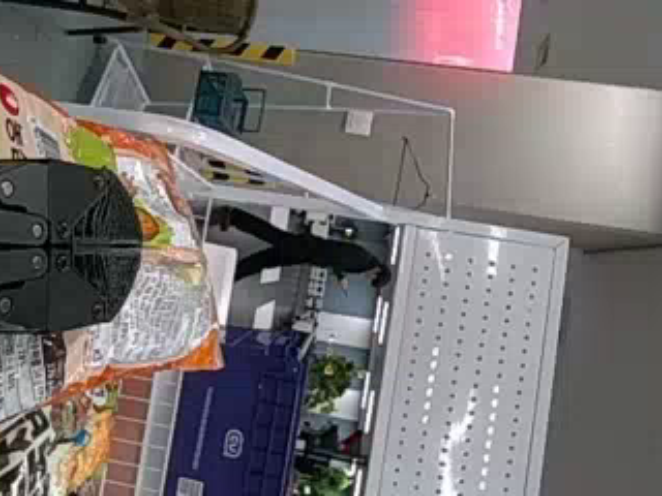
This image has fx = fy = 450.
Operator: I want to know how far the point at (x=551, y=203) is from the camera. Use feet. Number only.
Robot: 7.2
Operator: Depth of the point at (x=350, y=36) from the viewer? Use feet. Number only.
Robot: 7.8
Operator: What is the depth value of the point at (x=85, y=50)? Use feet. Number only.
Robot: 5.9
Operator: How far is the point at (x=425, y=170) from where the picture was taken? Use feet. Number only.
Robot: 7.3
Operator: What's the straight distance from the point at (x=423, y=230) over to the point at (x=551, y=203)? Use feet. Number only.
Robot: 6.2
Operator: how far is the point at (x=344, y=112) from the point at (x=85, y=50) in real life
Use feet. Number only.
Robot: 3.9
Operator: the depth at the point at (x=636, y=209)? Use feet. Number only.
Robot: 7.1
